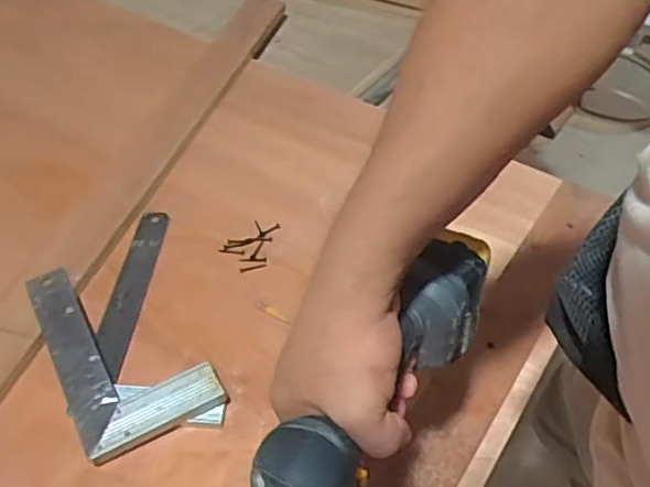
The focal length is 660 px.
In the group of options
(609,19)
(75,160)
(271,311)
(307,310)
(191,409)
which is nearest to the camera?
(609,19)

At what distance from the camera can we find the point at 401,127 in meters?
0.335

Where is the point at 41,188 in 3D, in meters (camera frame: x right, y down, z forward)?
(-0.395, -0.076, 0.924)

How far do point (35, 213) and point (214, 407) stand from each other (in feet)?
1.331

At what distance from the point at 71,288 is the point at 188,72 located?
1.540 feet

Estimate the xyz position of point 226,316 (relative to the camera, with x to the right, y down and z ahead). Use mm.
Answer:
(-114, 85, 768)

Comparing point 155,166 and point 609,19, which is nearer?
point 609,19

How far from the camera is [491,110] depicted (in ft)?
1.042

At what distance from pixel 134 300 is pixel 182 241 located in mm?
102

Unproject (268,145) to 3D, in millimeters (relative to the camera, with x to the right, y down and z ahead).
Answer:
(-85, -146, 996)

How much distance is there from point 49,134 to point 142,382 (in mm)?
508

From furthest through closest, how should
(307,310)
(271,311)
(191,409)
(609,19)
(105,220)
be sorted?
(105,220)
(271,311)
(191,409)
(307,310)
(609,19)

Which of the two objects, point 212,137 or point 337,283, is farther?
point 212,137

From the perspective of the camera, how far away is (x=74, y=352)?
0.710 metres

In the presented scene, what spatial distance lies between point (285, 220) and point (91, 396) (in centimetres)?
33.4

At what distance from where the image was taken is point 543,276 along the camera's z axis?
78.7 centimetres

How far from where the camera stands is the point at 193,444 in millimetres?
657

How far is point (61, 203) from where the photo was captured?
0.903 meters

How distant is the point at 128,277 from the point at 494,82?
0.596m

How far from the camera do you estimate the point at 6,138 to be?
3.287 feet

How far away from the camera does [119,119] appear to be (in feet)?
3.433

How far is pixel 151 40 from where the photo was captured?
4.062ft

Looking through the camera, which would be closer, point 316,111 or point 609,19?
point 609,19
